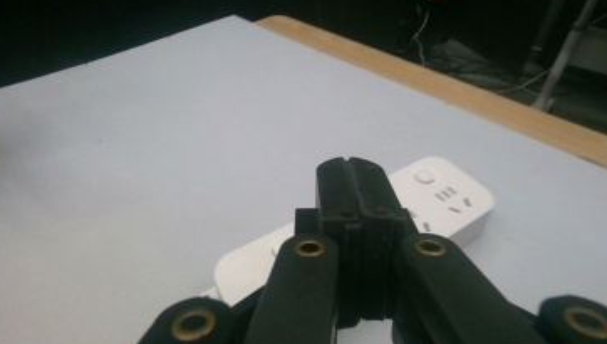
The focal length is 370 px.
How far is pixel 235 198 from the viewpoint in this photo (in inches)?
12.18

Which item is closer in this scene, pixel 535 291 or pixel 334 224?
pixel 334 224

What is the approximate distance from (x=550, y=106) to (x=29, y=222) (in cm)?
204.6

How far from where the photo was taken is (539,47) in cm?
178.8

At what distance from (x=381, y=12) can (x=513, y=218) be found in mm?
1489

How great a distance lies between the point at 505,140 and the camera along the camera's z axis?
377 millimetres

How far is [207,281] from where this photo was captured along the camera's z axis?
0.253 metres

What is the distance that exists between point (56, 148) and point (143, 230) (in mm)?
156

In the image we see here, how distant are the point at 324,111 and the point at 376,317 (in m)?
0.348

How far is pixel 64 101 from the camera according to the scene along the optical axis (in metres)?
0.422

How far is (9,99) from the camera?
0.423 m

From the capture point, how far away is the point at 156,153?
353 mm

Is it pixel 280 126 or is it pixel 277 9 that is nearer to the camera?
pixel 280 126

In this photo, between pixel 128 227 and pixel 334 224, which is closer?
pixel 334 224

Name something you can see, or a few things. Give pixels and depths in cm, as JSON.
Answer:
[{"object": "power strip", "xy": [446, 193], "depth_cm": 27.4}]

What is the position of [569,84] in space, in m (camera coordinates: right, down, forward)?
(1.381, -0.453, 1.859)

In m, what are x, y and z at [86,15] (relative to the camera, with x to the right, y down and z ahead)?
(-0.525, -0.377, 0.871)

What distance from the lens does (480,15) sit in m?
1.877
